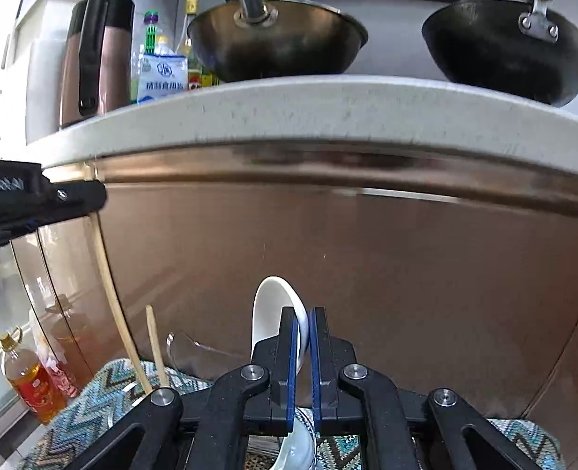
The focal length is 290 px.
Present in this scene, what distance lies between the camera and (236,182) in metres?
0.230

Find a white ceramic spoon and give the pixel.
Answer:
(274, 313)

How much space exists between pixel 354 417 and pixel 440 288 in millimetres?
177

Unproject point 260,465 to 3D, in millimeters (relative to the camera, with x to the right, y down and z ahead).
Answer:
(-32, 227, 219)

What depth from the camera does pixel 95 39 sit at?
10.76 inches

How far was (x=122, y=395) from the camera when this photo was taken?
29.2cm

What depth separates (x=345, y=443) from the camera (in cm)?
24.3

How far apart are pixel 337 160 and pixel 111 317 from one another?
0.405 m

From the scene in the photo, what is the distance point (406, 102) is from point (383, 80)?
2.1 cm

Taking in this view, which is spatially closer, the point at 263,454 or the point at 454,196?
the point at 454,196

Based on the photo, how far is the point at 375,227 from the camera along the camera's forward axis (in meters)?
0.208

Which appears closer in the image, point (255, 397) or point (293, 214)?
point (255, 397)

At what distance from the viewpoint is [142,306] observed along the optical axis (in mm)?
336

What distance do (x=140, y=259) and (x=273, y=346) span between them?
0.268 meters

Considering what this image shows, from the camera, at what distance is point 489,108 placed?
14.5 cm

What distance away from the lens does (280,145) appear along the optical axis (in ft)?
0.683

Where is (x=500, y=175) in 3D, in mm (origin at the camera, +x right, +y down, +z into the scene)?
(150, -44, 163)

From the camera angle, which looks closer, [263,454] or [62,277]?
[263,454]
